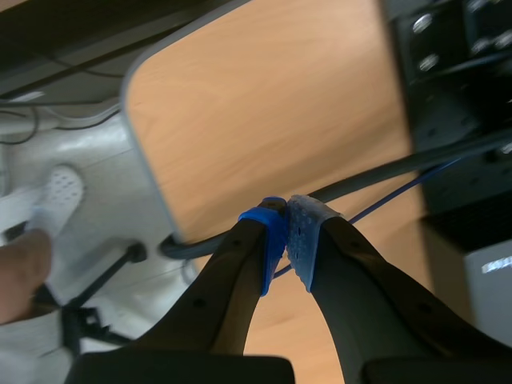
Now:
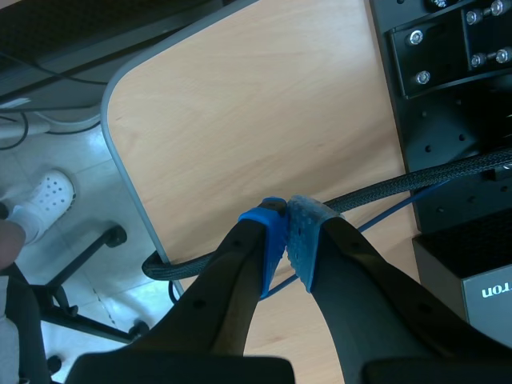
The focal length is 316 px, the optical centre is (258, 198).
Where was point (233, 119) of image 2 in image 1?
[246, 104]
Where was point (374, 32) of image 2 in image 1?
[381, 19]
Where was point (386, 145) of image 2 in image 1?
[393, 128]
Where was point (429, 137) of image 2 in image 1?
[433, 121]
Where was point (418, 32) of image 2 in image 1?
[422, 20]
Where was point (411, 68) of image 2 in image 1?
[415, 54]
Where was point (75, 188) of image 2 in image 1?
[85, 181]
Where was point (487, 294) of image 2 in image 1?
[487, 270]
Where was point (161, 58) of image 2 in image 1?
[178, 46]
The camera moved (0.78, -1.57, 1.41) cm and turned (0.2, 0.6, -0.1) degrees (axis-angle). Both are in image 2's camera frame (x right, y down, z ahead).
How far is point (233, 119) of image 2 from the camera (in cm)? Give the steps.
Same point in image 1: (246, 104)
Lens distortion: small
With the camera's turn undone = (246, 104) rotated by (-0.2, -0.6, 0.1) degrees = (243, 105)
Shift in y = 105 - 119 = -14 px
Pixels from centre = 105 - 198 = -93 px
Depth = (focal length × move down - pixels from centre × move ahead) / shift = (316 × (-1.57) - (-93) × 1.41) / (-14) = (-496.12 - (-131.13)) / (-14) = -364.99 / (-14) = 26.1 cm
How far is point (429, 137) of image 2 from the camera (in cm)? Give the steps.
Same point in image 1: (433, 121)
Lens distortion: small
With the camera's turn undone = (433, 121) rotated by (-0.2, -0.6, 0.1) degrees = (429, 123)
Shift in y = 123 - 137 = -14 px
Pixels from centre = 123 - 198 = -75 px
Depth = (focal length × move down - pixels from centre × move ahead) / shift = (316 × (-1.57) - (-75) × 1.41) / (-14) = (-496.12 - (-105.75)) / (-14) = -390.37 / (-14) = 27.9 cm
